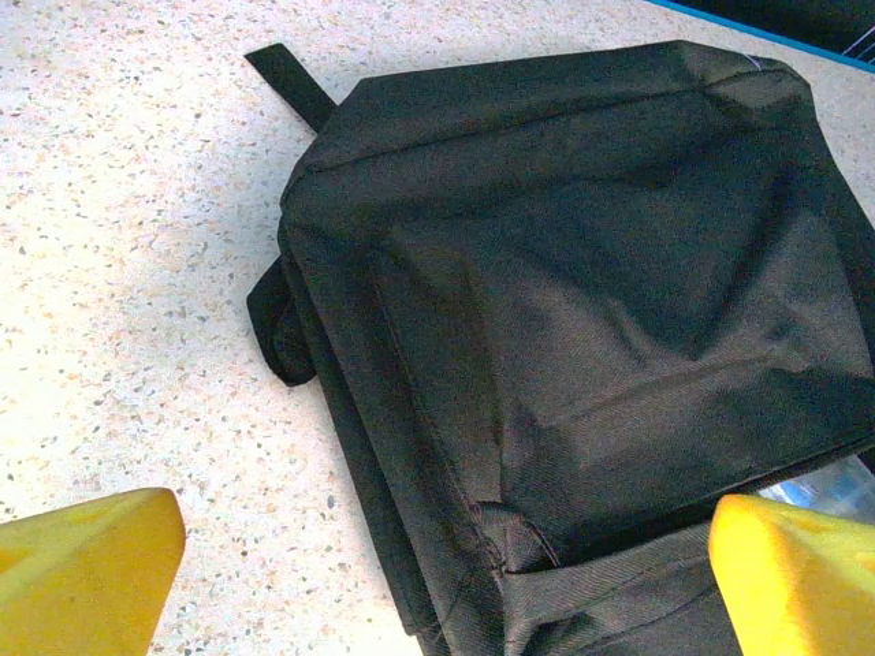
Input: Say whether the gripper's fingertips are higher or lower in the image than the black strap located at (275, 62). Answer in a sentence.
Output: The gripper's fingertips are lower in the image.
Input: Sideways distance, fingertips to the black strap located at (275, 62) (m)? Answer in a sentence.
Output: For the fingers to line up with the black strap located at (275, 62), the hand should shift 0.103 meters to the left.
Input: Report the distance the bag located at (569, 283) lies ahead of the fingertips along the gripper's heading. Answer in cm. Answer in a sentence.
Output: The forward distance from the fingertips along the gripper's pointing direction to the bag located at (569, 283) is 12.7 centimeters.
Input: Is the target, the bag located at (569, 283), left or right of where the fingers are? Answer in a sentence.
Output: To reach the bag located at (569, 283), the hand has to go right.
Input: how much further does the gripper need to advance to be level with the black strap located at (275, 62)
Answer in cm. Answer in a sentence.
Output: Moving straight along its axis, the tool tip reaches the level of the black strap located at (275, 62) after 28.1 centimeters.
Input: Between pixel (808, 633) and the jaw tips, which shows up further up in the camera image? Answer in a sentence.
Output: In the camera image, the jaw tips appear further up.
